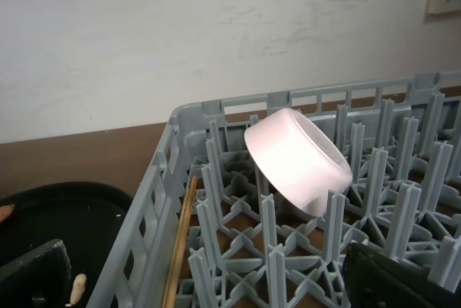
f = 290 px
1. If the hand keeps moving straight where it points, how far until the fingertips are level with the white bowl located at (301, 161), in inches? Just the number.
6.2
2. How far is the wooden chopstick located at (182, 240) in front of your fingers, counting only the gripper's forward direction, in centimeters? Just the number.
15.9
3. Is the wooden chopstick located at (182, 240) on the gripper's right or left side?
left
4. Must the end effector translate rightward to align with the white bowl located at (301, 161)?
yes
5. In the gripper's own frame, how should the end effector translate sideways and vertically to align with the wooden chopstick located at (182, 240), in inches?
left: 0.8, down: 5.3
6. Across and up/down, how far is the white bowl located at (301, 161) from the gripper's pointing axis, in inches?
right: 3.5, down: 1.7
